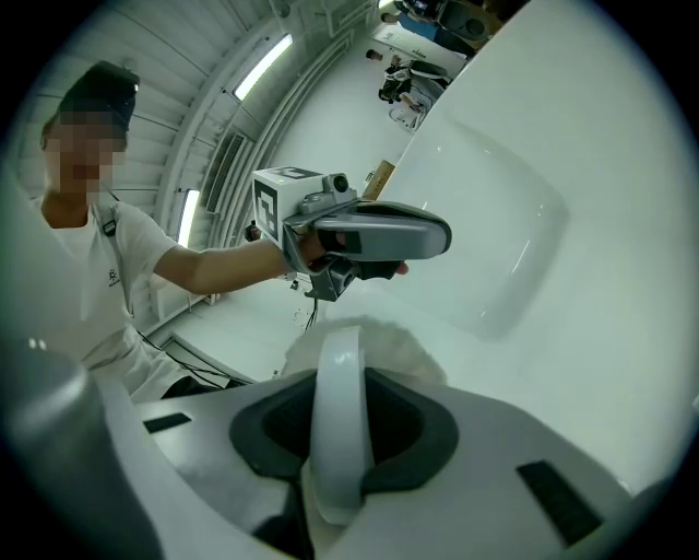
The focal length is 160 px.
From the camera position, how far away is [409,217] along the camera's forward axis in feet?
0.425

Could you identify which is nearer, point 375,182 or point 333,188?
point 333,188

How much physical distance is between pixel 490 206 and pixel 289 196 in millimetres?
534

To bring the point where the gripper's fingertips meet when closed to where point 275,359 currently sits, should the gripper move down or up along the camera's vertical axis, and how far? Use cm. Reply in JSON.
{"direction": "down", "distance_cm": 123.5}

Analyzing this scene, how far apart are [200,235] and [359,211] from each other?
3301 millimetres

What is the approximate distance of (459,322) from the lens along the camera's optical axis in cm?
39.5

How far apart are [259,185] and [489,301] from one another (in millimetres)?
542

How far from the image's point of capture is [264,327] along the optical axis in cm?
302.1

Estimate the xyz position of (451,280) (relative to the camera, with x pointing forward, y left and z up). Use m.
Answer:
(0.412, -0.281, 0.014)

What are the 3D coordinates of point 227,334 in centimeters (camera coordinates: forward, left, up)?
(250.9, 218.4, -86.6)

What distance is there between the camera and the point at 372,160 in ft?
7.761

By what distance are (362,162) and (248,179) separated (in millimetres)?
1912

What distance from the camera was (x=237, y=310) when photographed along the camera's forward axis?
3.007m

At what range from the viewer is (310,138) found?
2227mm

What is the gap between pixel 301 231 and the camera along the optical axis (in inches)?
5.66

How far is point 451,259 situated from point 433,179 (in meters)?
0.246

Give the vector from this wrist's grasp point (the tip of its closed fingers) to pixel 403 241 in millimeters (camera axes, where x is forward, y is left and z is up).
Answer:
(8, -46, 85)

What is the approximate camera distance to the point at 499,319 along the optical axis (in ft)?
1.130

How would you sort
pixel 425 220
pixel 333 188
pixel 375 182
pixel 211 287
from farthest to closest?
1. pixel 375 182
2. pixel 211 287
3. pixel 333 188
4. pixel 425 220

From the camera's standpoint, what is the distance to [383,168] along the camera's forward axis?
183.9 centimetres

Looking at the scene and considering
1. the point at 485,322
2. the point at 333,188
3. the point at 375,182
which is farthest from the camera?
the point at 375,182

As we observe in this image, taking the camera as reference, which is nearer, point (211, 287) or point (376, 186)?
point (211, 287)

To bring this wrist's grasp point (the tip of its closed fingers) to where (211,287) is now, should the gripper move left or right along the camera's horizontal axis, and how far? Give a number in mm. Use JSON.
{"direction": "left", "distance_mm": 240}

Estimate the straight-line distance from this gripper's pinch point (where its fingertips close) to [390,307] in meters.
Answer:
0.377

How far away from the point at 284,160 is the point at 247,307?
9.737 ft

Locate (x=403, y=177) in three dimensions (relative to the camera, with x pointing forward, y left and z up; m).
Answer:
(0.429, -0.161, 0.323)

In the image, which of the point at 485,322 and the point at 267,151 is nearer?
the point at 485,322
